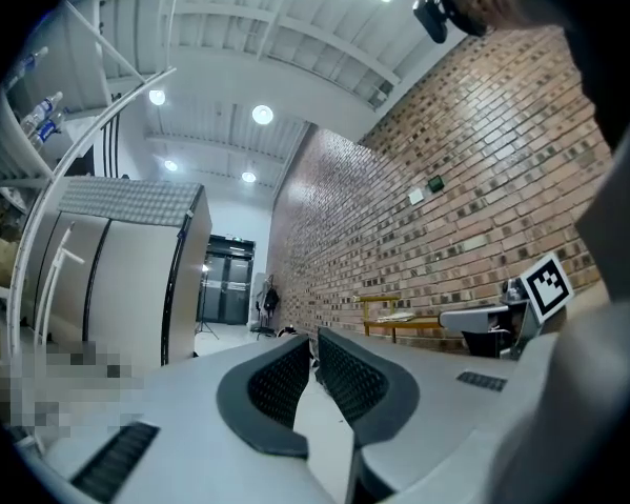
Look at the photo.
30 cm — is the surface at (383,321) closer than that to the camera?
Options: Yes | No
No
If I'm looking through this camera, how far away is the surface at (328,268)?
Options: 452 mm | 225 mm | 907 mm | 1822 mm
1822 mm
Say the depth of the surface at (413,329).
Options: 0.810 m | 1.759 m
0.810 m
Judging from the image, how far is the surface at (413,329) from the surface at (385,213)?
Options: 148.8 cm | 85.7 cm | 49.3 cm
85.7 cm
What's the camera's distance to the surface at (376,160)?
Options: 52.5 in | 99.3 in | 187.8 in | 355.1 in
52.5 in
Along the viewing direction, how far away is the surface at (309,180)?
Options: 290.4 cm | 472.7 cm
290.4 cm
